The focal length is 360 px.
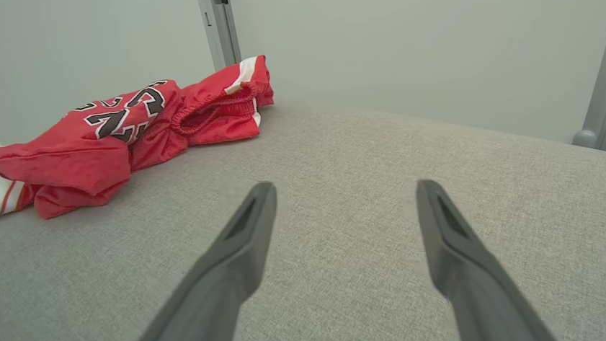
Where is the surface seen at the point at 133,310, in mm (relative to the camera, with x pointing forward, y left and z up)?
(280, 127, -106)

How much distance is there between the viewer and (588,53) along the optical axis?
1.993 feet

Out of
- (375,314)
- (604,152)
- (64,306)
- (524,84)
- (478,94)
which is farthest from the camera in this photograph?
(478,94)

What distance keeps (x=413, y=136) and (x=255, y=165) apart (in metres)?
0.198

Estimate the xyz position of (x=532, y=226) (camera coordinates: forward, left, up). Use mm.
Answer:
(273, -186, -46)

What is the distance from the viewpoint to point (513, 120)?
0.747m

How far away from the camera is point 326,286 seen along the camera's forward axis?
0.852 ft

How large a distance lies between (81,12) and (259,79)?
1.710 ft

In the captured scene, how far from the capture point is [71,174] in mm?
351

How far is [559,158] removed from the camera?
0.361 metres

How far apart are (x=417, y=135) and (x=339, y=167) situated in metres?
0.123

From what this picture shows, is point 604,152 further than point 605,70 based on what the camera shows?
No

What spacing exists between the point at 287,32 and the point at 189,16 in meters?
0.269

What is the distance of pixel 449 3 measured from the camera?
72.4cm

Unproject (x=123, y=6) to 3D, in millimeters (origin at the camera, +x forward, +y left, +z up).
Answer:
(834, 410, 377)

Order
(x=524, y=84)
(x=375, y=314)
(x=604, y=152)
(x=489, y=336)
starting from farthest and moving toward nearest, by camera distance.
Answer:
1. (x=524, y=84)
2. (x=604, y=152)
3. (x=375, y=314)
4. (x=489, y=336)

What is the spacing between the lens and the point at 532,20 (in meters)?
0.643

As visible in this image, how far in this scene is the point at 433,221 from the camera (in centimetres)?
9.0

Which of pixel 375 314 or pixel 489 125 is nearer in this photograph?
pixel 375 314

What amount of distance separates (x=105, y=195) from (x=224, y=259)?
0.367 meters

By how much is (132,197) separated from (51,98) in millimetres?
524

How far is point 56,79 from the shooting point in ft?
2.507
